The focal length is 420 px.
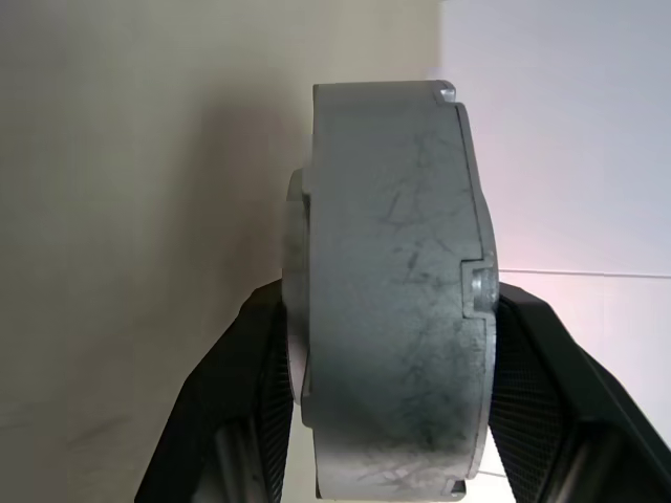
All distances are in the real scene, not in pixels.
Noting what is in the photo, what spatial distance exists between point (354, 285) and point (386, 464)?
0.111 ft

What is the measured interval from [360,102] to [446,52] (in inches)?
21.29

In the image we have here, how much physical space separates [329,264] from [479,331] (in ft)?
0.089

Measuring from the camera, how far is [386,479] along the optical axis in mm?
77

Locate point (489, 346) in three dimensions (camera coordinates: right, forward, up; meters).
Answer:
(0.025, 0.068, -0.015)

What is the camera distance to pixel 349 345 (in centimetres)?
6.7

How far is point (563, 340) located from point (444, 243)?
26mm

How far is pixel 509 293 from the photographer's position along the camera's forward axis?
0.268 ft

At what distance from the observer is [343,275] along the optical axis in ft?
0.225

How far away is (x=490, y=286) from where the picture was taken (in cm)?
6.9

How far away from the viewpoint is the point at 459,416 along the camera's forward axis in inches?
2.73

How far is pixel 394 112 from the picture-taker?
0.083 m

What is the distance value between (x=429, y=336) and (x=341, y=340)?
0.014 metres

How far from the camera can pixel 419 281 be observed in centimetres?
6.9

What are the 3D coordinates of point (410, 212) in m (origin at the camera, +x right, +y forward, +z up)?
(0.013, 0.072, 0.007)

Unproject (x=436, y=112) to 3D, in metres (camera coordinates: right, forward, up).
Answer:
(0.020, 0.084, 0.029)

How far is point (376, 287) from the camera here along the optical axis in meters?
0.069
